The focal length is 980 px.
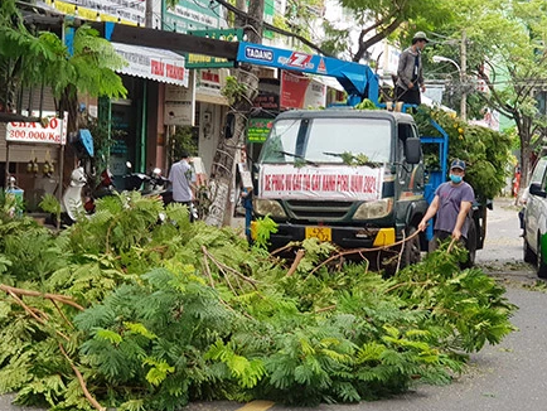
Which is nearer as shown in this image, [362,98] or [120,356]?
[120,356]

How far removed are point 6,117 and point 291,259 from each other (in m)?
3.36

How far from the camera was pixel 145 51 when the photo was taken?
2175cm

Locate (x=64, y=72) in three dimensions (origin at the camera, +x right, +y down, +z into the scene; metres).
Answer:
(-1.57, -1.00, 7.46)

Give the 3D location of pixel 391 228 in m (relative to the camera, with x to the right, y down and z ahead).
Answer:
(1.49, 0.29, 12.32)

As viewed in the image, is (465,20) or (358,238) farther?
(465,20)

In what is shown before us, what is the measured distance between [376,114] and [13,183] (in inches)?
331

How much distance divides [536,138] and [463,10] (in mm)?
16650

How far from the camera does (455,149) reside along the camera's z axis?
16705 mm

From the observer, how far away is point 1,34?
7420 mm

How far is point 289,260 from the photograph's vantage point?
998cm

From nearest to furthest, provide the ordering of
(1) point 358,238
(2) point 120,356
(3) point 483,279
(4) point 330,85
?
(2) point 120,356
(3) point 483,279
(1) point 358,238
(4) point 330,85

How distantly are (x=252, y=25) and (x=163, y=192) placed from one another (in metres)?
4.64

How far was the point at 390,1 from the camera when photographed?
20.3 m

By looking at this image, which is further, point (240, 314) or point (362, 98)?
point (362, 98)

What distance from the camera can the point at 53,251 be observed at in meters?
8.04

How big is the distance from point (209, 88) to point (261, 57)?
13.8 meters

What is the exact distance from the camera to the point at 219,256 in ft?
27.0

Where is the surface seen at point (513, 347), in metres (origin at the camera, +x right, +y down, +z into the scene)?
(2.28, 1.34, 9.20)

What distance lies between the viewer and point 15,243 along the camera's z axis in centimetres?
812

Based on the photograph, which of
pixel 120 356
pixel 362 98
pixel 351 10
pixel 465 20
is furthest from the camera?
pixel 465 20

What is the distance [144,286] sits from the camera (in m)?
6.86

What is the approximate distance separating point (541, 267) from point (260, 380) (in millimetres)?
9813
